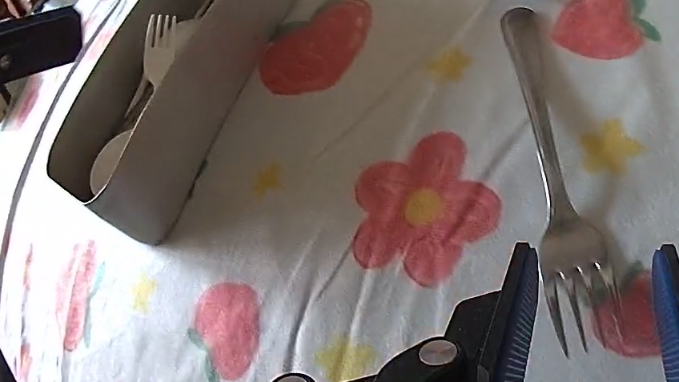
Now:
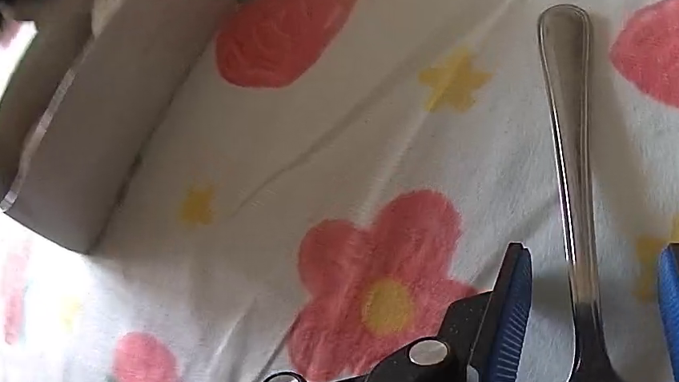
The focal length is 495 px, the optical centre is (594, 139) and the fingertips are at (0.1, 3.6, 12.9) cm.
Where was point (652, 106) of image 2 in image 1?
[581, 60]
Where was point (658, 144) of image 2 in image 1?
[588, 81]
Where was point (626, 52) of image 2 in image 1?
[561, 32]
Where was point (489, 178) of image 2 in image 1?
[481, 117]
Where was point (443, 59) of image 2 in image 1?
[440, 53]
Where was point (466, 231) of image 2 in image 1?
[470, 149]
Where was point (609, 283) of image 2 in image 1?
[567, 165]
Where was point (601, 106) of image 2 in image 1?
[548, 65]
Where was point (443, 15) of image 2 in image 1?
[435, 27]
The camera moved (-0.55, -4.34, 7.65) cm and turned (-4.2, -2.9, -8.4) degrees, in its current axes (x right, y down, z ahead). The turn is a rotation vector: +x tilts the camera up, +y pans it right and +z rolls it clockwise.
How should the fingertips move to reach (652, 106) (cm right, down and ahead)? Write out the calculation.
Match in image 1: (581, 60)
Lens distortion: small
Corrected for the turn = (581, 60) rotated by (4.2, 2.9, 8.4) degrees = (621, 23)
Parallax in y = 23 − 106 = -83 px
Pixels from centre = 23 − 139 = -116 px
Depth = (focal length × move down − pixels from centre × move ahead) ÷ parallax = (495 × (-4.34) − (-116) × 7.65) ÷ (-83) = (-2148.3 − (-887.4)) ÷ (-83) = -1260.9 ÷ (-83) = 15.2 cm
Right of the camera = (x − centre x) × depth ÷ focal length = (652 − 594) × 15.2 ÷ 495 = 1.8 cm
Down from the camera = (y − centre y) × depth ÷ focal length = (106 − 139) × 15.2 ÷ 495 = -1.0 cm
Offset = (right, down, depth) − fingertips = (1.8, -1.0, 15.2) − (0.1, 3.6, 12.9) = (1.7, -4.6, 2.3) cm
Would closing now pinch that exact spot? no
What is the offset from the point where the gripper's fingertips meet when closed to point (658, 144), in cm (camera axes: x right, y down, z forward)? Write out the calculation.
Match in image 1: (588, 81)
Lens distortion: small
Corrected for the turn = (588, 81) rotated by (4.2, 2.9, 8.4) degrees = (624, 45)
Parallax in y = 45 − 144 = -99 px
Pixels from centre = 45 − 139 = -94 px
Depth = (focal length × move down − pixels from centre × move ahead) ÷ parallax = (495 × (-4.34) − (-94) × 7.65) ÷ (-99) = (-2148.3 − (-719.1)) ÷ (-99) = -1429.2 ÷ (-99) = 14.4 cm
Right of the camera = (x − centre x) × depth ÷ focal length = (658 − 594) × 14.4 ÷ 495 = 1.9 cm
Down from the camera = (y − centre y) × depth ÷ focal length = (144 − 139) × 14.4 ÷ 495 = 0.1 cm
Offset = (right, down, depth) − fingertips = (1.9, 0.1, 14.4) − (0.1, 3.6, 12.9) = (1.8, -3.5, 1.5) cm
Would closing now pinch that exact spot? no
